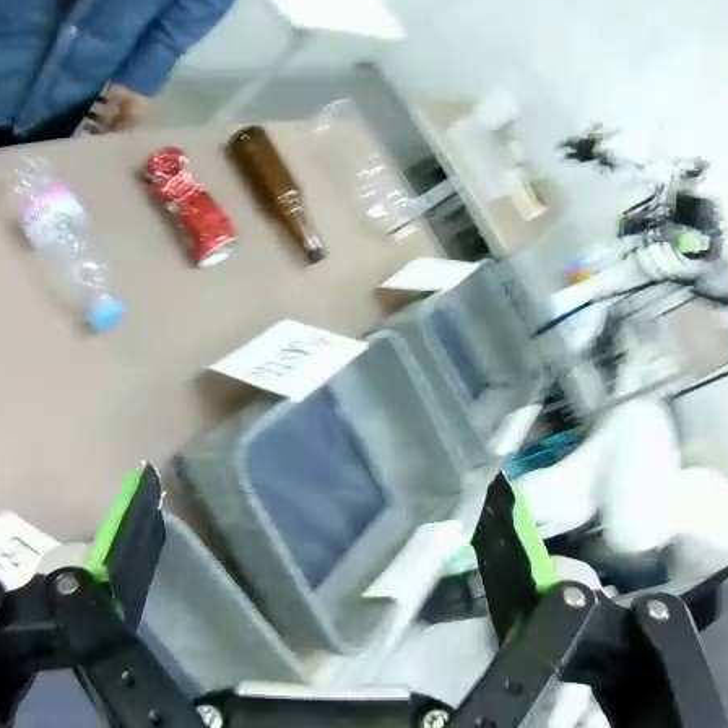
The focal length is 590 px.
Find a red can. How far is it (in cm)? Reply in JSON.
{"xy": [207, 228], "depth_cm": 60.0}
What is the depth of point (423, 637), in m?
0.840
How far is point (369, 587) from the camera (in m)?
0.543
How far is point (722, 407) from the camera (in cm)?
270.4
